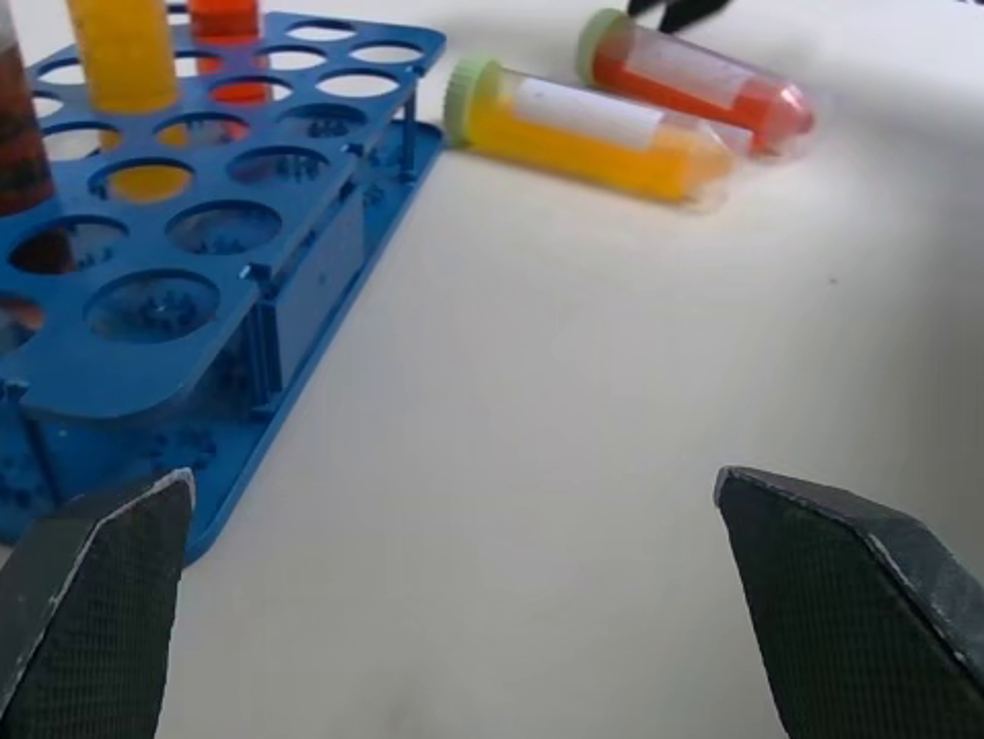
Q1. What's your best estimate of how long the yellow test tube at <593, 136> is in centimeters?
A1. 11.2cm.

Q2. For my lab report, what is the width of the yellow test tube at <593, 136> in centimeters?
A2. 3.1cm.

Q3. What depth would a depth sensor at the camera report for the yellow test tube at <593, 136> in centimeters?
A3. 30.8cm.

